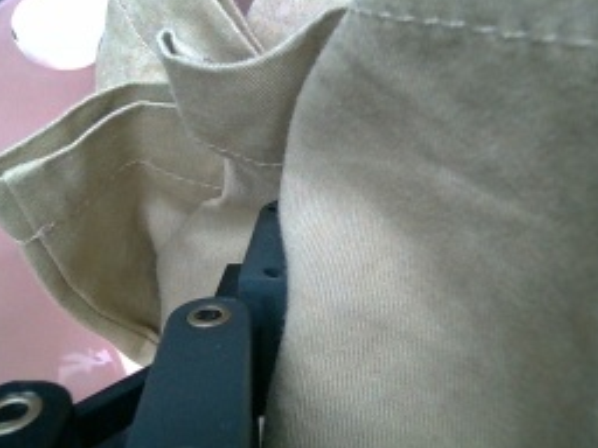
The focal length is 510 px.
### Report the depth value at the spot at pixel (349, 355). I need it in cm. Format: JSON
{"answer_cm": 7.0}

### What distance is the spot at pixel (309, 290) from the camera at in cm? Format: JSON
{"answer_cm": 7.7}

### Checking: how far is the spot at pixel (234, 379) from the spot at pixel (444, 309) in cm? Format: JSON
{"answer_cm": 2.9}

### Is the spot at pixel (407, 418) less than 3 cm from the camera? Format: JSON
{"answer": false}

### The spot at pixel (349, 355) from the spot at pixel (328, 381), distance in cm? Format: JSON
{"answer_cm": 0.5}

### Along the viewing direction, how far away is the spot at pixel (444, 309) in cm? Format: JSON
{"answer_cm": 6.7}

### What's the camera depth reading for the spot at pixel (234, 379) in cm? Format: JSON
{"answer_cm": 6.3}

